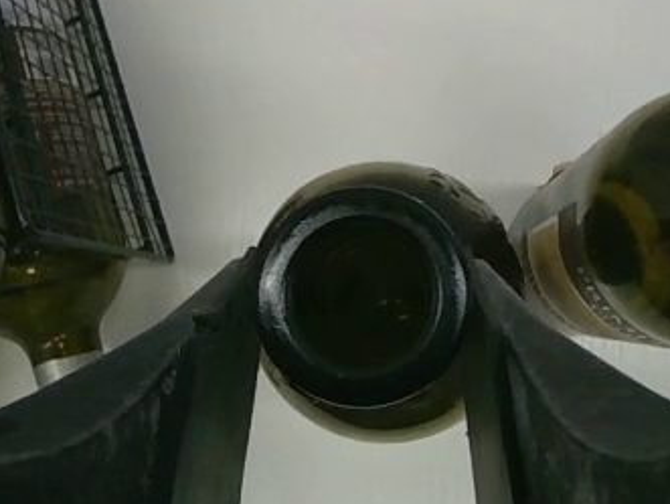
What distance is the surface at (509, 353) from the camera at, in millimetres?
That's 99 mm.
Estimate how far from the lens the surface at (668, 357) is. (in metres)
It's 0.381 m away.
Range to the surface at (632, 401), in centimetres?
I'd estimate 8.2 cm.
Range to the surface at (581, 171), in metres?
0.229 m, roughly.
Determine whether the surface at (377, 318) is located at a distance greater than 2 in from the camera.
yes
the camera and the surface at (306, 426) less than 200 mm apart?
no
